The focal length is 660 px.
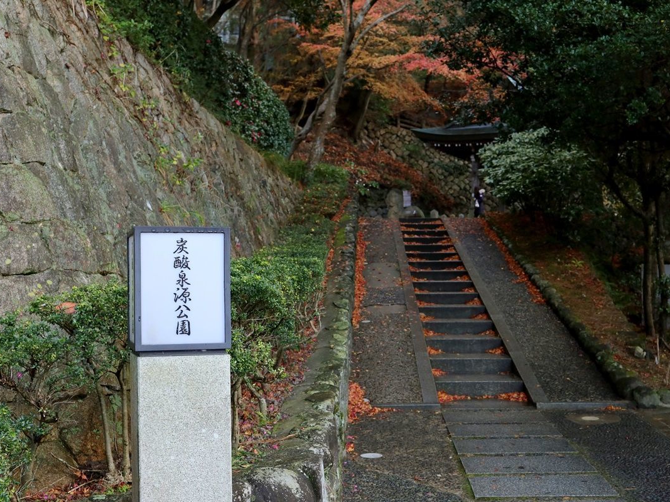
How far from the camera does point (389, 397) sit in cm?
788

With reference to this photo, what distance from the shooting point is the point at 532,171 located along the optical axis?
13.2 m

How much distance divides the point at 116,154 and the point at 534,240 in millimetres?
9925

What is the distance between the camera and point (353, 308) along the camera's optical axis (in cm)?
1078

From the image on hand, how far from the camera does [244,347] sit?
4.18 metres

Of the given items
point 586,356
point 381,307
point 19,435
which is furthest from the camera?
point 381,307

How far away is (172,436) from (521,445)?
14.5 feet

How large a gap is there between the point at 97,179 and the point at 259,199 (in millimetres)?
5824

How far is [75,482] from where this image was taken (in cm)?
365

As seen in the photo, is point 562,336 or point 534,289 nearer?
point 562,336

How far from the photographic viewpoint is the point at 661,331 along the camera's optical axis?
10430 millimetres

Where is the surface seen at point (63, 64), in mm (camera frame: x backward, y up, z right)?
(-6239, 1740, -2534)

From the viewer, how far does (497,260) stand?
532 inches

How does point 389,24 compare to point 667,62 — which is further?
point 389,24

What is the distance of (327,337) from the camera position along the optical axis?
7797 mm

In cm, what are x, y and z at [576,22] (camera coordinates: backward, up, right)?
(-769, 268, 283)

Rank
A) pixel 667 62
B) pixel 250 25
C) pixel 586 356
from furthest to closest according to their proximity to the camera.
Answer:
pixel 250 25
pixel 586 356
pixel 667 62

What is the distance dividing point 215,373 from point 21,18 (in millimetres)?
4326

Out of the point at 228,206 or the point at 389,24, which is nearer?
the point at 228,206

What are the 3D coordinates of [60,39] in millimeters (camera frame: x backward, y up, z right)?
(-6350, 2009, -2608)

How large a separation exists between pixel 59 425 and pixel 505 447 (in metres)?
4.16

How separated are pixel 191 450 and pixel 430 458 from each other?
3.55 m

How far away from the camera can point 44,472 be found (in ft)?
12.2
